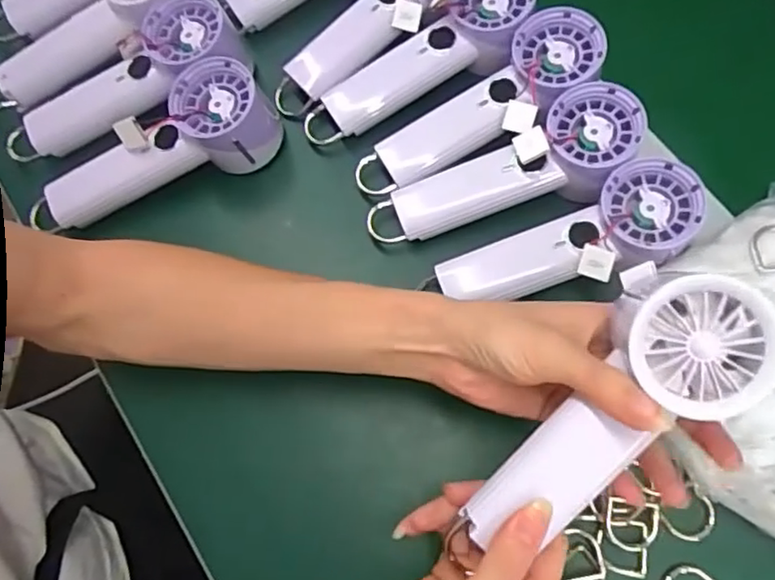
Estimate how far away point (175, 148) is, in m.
0.433
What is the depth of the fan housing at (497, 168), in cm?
44.0
